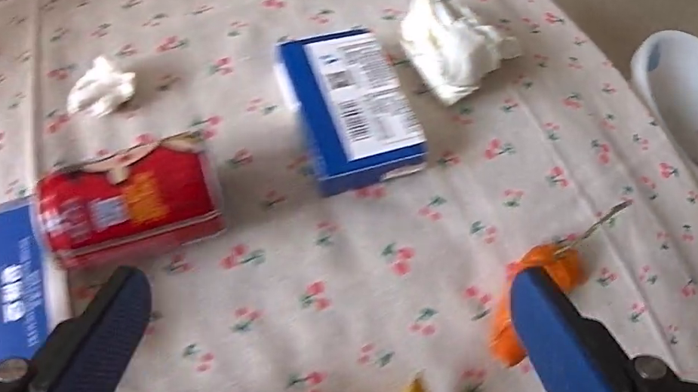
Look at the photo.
| straight-line distance the red can seen at (149, 200) to the blue biscuit box seen at (362, 132) (millimeters) | 110 |
| the blue biscuit box seen at (362, 132) - width (millimeters) | 59 |
| more distant: the red can seen at (149, 200) or the blue biscuit box seen at (362, 132) | blue biscuit box |
